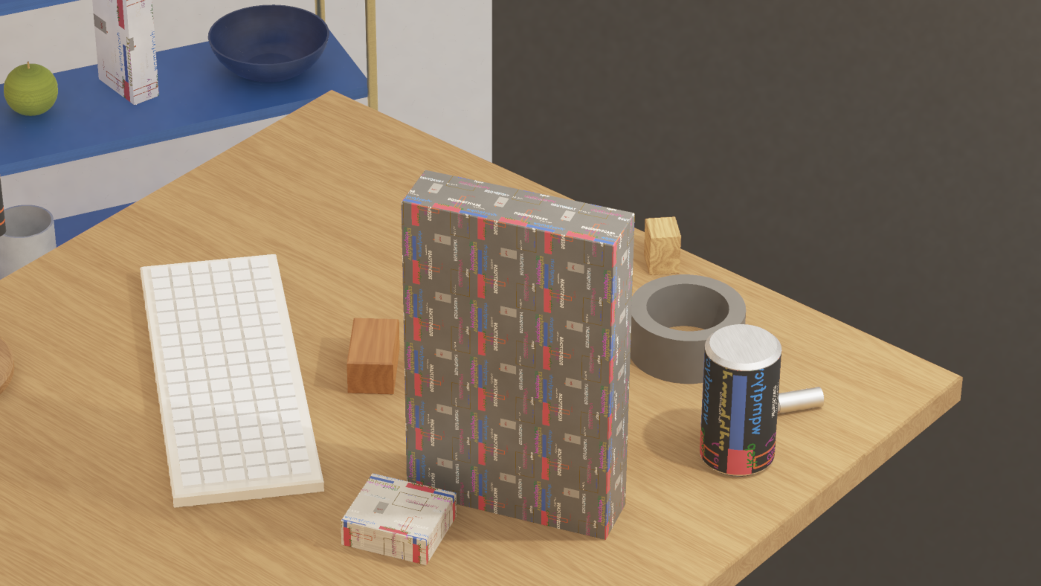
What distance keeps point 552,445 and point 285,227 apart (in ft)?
1.761

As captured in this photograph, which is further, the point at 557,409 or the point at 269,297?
the point at 269,297

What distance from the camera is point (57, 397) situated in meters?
2.783

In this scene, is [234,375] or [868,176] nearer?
[234,375]

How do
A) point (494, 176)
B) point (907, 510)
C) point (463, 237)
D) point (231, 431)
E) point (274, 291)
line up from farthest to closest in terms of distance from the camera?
point (907, 510) → point (494, 176) → point (274, 291) → point (231, 431) → point (463, 237)

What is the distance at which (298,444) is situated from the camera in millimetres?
2700

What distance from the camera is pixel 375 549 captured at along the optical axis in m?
2.601

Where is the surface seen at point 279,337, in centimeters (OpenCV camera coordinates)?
(-22.2, 4.1, 283.2)

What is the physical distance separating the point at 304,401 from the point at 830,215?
71.8 centimetres

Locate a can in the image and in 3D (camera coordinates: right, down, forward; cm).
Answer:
[740,400], at (18.8, 9.2, 264.1)

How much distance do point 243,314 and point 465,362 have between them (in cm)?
36.4

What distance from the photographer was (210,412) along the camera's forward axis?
273.8cm

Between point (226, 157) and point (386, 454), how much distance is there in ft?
1.716

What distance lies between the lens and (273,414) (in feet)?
8.975

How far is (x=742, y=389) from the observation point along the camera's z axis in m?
2.634

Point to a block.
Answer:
[373,356]

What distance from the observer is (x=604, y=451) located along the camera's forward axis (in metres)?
2.567

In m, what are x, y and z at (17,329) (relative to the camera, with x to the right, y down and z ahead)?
(-0.468, 0.034, 2.870)

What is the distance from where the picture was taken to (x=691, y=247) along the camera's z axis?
3381 millimetres
